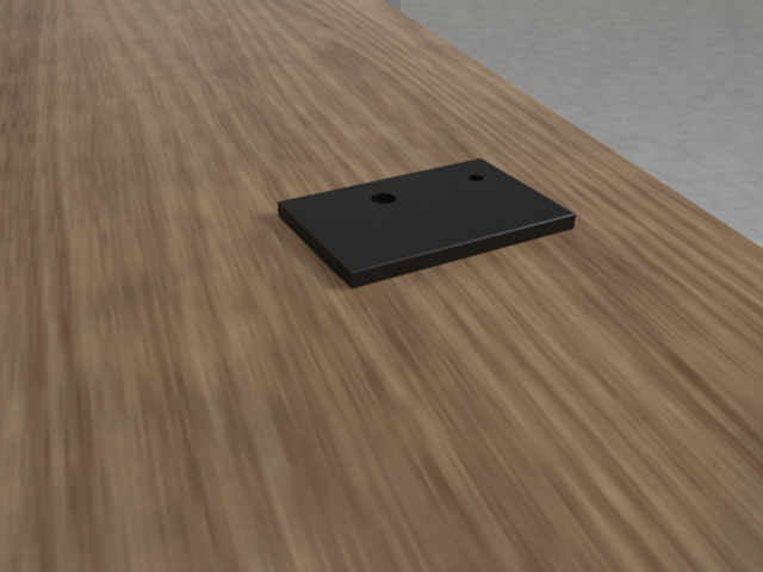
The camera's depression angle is 31°.
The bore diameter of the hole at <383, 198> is 14 millimetres.
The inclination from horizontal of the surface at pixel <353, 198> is 0°.
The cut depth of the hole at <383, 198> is 5 millimetres.
